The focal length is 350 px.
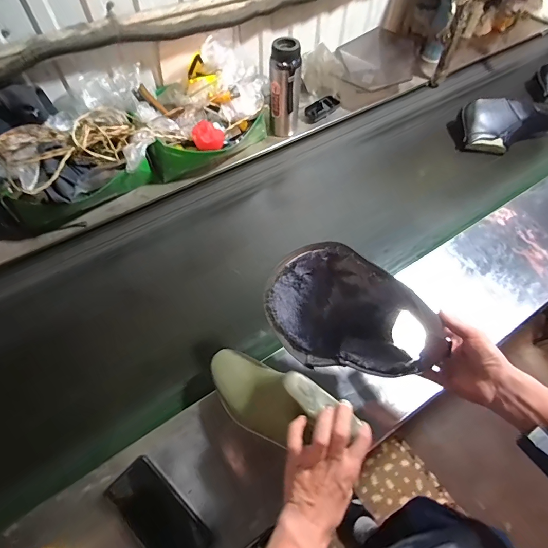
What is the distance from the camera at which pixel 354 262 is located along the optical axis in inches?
21.16

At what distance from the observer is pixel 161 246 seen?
900 mm

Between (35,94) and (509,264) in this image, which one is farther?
(509,264)

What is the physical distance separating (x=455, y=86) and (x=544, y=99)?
0.862 ft

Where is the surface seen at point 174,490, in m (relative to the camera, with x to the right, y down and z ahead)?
(-0.154, 0.333, 0.546)

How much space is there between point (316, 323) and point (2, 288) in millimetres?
556

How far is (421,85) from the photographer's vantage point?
1.159 m

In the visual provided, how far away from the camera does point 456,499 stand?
1.212 m

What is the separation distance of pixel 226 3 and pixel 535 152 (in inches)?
35.86

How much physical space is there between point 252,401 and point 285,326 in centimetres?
12.5

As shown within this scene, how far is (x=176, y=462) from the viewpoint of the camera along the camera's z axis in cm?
58.2

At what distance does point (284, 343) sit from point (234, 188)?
57.6 centimetres

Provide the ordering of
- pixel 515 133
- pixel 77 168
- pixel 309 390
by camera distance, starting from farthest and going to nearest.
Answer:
1. pixel 515 133
2. pixel 77 168
3. pixel 309 390

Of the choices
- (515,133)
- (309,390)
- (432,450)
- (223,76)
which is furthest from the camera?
(432,450)

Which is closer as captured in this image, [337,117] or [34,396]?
[34,396]

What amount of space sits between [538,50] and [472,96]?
0.897ft

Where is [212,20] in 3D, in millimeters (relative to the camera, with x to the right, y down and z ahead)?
(-141, -582, 813)

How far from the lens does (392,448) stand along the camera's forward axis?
130.9cm

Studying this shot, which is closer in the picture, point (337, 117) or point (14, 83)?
point (14, 83)

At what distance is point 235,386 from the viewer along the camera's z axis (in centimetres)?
55.7

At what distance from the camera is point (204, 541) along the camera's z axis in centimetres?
54.7

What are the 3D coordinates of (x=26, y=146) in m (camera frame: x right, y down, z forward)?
(-0.489, -0.252, 0.700)

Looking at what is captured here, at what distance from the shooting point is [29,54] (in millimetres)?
656
